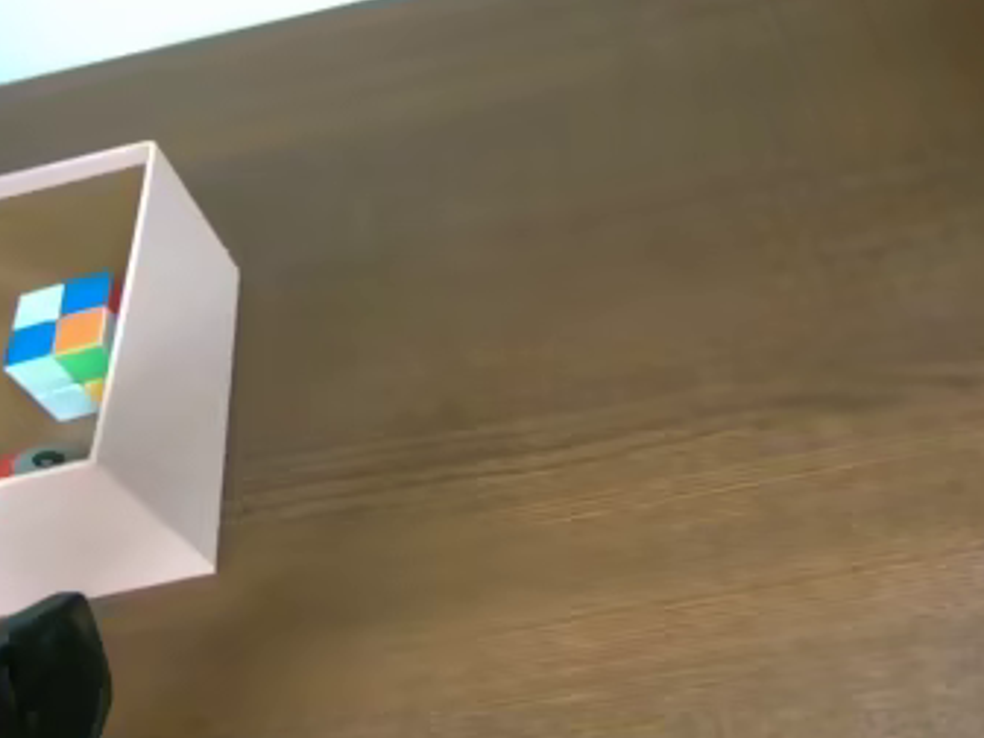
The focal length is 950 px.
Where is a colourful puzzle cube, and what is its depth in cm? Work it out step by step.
Location: (60, 347)
Endpoints: (49, 412), (70, 282)
Size in the image = sqrt((70 - 49)^2 + (412 - 282)^2) = 132 px
Actual size: about 6.7 cm
Depth = focal length * actual size / size in the image = 950 * 6.7 / 132 = 48.2 cm
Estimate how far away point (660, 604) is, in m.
0.388
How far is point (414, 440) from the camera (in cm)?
45.8
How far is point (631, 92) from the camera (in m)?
0.593
